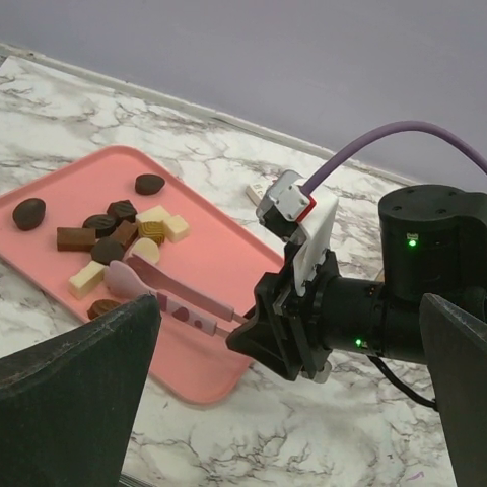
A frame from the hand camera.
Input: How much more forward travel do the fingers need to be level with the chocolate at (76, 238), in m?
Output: approx. 0.215m
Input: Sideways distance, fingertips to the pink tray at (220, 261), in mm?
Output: 98mm to the left
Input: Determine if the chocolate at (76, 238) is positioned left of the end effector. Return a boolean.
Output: true
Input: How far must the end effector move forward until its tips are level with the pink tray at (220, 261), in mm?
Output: approx. 249mm
